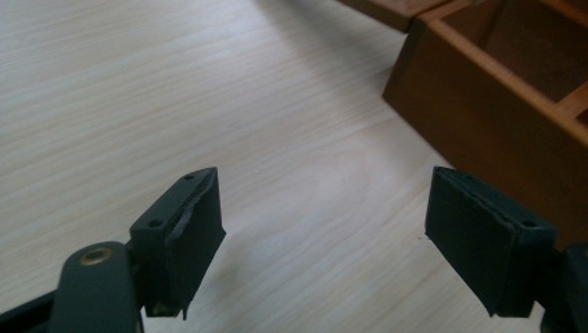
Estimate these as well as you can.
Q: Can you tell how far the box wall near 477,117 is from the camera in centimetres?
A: 12.7
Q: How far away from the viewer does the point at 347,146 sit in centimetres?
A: 15.4
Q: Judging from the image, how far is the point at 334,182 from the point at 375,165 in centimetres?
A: 2.3
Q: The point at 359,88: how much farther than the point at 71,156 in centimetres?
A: 3.2
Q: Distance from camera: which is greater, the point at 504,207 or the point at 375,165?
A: point at 375,165
